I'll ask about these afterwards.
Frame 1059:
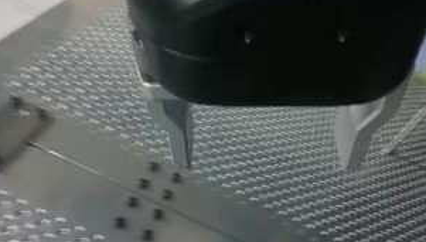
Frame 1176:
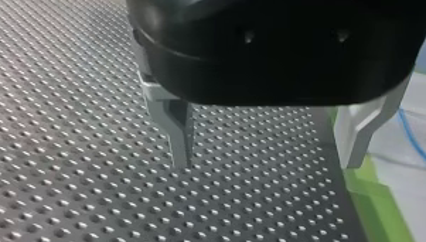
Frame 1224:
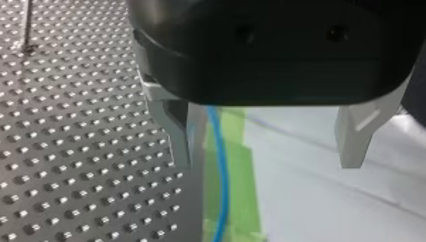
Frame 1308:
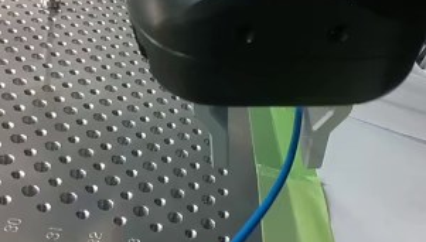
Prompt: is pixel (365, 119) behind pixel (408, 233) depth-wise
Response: yes

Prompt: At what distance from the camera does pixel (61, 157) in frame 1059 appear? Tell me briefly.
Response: The depth is 46.9 cm.

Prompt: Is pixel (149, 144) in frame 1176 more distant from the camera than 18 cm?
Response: yes

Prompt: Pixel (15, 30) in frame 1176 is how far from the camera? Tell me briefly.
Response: 59.0 cm, roughly.

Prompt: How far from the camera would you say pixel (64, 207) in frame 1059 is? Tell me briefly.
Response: Its depth is about 42.5 cm.

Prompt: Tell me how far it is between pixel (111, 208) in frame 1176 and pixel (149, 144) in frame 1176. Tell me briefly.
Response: Around 9.8 cm.

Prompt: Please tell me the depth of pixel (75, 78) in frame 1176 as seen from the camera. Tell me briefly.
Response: Looks like 51.6 cm.

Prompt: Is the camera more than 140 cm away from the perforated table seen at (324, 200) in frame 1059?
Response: no

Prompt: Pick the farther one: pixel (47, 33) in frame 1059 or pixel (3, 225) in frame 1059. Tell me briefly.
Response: Pixel (47, 33) in frame 1059 is more distant.

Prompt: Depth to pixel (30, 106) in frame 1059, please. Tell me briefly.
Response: Pixel (30, 106) in frame 1059 sits about 50.1 cm away.

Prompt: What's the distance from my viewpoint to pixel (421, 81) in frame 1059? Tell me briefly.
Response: Maybe 102.5 cm.

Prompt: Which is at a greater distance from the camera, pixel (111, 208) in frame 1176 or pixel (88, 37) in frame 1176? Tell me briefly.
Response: Pixel (88, 37) in frame 1176 is further away.

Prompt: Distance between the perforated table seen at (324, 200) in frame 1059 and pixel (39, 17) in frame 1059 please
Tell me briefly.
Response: Looks like 48.1 cm.

